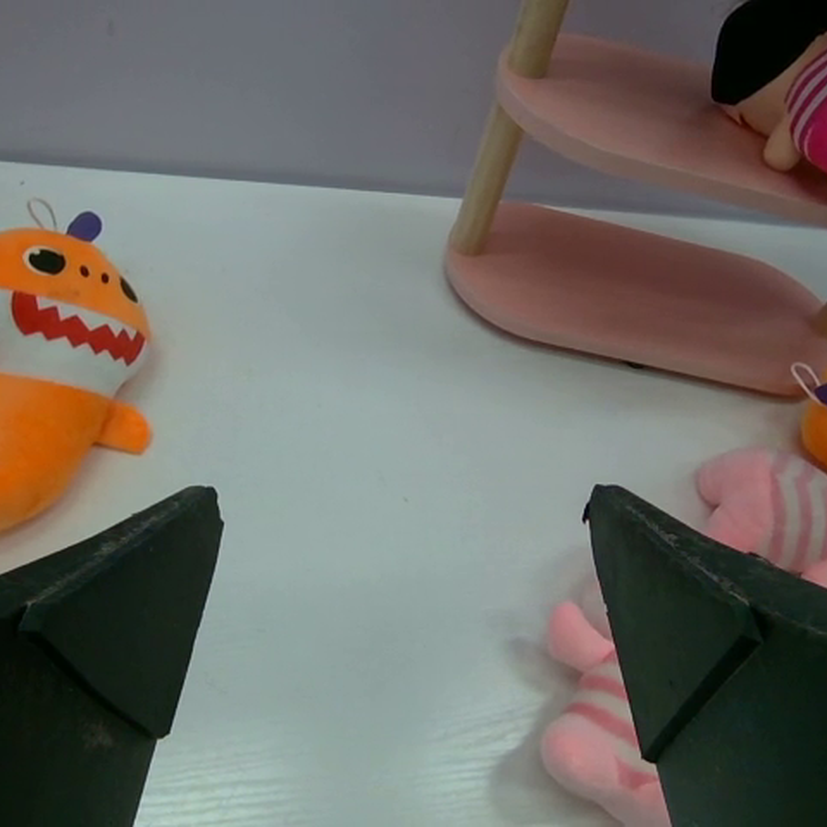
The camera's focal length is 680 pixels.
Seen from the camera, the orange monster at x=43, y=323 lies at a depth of 401 mm.
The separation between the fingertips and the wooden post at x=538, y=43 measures 425 mm.
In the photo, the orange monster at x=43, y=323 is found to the left of the gripper.
